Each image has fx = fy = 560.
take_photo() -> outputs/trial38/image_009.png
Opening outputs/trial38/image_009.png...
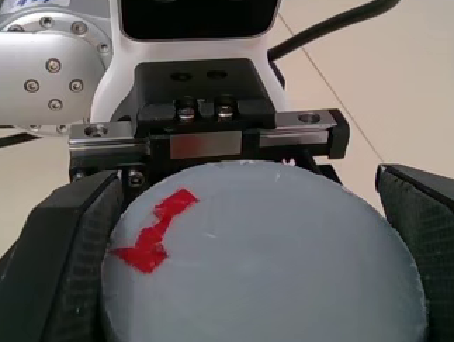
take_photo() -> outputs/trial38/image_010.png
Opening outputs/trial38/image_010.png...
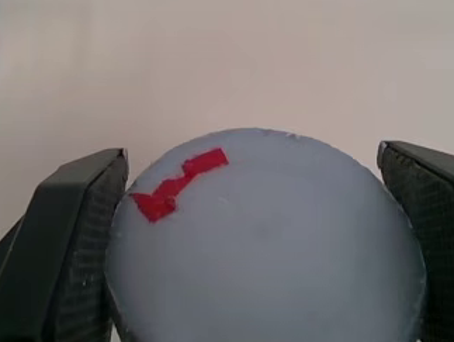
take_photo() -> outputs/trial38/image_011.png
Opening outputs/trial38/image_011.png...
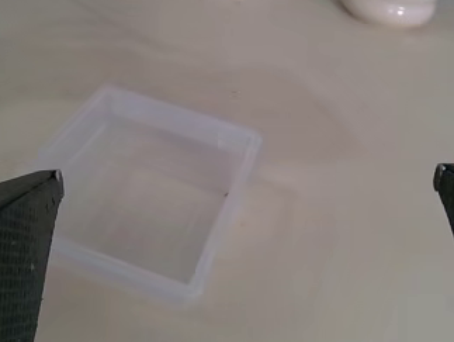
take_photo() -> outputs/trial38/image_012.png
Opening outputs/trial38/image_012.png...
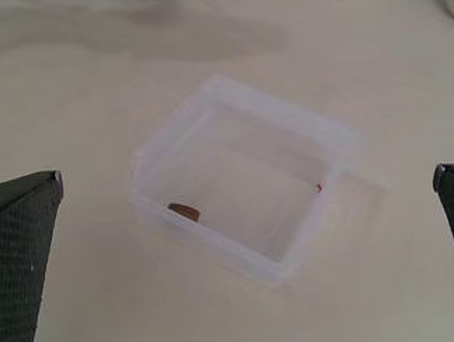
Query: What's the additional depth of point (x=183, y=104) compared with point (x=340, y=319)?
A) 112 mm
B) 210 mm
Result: A
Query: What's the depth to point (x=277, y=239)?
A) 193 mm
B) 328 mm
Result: B
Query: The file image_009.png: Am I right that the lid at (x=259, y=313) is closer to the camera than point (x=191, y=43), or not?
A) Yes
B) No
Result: A
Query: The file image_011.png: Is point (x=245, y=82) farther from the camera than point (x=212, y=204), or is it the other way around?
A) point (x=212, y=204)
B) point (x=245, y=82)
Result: B
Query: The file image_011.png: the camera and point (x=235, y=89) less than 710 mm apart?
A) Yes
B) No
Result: A
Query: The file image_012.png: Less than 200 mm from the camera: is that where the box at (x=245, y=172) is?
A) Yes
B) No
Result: B
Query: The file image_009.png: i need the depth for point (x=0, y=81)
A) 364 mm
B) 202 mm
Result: B
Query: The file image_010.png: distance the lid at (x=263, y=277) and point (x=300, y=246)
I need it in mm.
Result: 7 mm.
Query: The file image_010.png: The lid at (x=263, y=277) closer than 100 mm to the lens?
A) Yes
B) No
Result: A
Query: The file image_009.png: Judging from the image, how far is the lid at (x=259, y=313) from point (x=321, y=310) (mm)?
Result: 8 mm.
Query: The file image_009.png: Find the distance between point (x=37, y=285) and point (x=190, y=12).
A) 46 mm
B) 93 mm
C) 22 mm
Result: B
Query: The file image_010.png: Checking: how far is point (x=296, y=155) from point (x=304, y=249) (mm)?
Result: 19 mm.
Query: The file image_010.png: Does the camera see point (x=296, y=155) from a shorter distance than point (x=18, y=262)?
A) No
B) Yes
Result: A
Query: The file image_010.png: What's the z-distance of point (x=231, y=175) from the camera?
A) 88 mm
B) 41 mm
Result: A
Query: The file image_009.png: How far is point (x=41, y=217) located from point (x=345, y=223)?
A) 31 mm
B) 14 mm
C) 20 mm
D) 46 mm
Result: D
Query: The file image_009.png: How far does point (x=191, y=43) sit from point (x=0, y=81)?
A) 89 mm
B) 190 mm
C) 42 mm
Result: A
